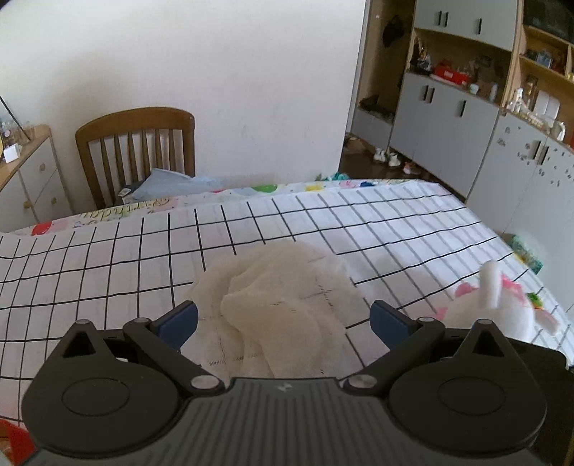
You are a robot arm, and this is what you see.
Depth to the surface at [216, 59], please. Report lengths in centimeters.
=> 78.7
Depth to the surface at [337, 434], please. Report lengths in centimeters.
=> 4.2
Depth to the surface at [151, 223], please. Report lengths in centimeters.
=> 33.3
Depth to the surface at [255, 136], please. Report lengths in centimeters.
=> 105.6
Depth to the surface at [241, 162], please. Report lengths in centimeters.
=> 110.8
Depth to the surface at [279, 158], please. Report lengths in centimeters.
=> 116.8
